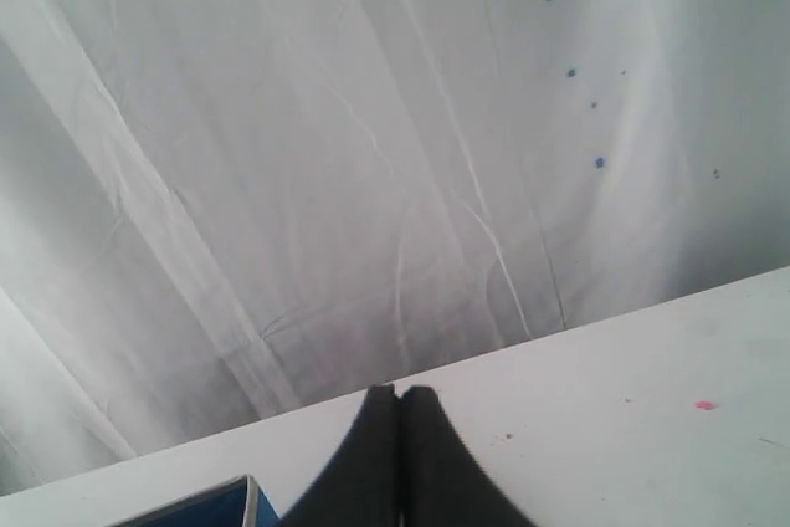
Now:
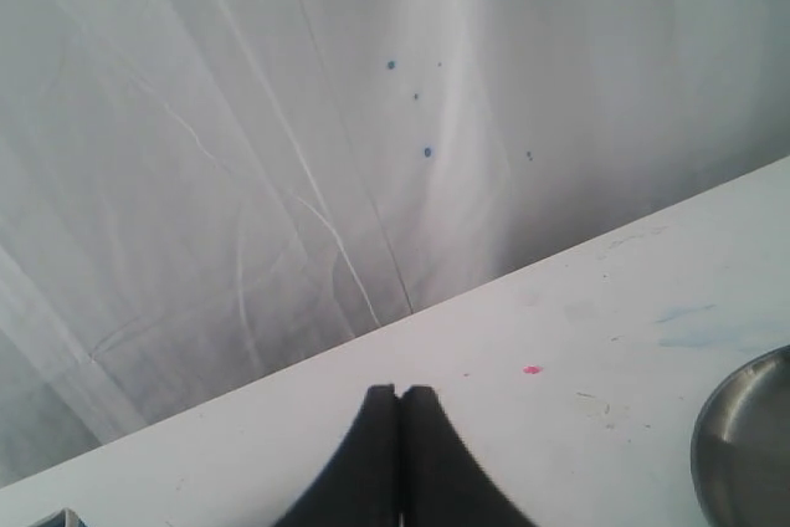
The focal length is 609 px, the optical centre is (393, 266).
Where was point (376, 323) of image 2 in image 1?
[527, 334]
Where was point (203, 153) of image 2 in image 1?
[377, 156]
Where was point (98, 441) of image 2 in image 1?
[258, 414]
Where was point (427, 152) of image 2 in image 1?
[599, 162]
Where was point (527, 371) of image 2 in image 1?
[699, 405]
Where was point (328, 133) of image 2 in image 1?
[498, 140]
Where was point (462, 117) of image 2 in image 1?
[642, 128]
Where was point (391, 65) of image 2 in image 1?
[572, 73]
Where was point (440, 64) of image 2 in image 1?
[624, 72]
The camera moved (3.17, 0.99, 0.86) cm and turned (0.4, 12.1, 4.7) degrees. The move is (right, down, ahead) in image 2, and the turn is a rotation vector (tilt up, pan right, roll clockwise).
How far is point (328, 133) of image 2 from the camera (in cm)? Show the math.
Same point in image 1: (498, 140)
Lens distortion: small
With the camera's turn undone = (498, 140) rotated by (-0.4, -12.1, -4.7) degrees = (358, 143)
Shift in x = 358 - 328 = 30 px
Pixels from centre = 358 - 393 = -35 px
Depth = (focal length * move right - pixels from centre * move ahead) / shift = (609 * 3.17 - (-35) * 0.86) / 30 = (1930.53 - (-30.1)) / 30 = 1960.63 / 30 = 65.4 cm
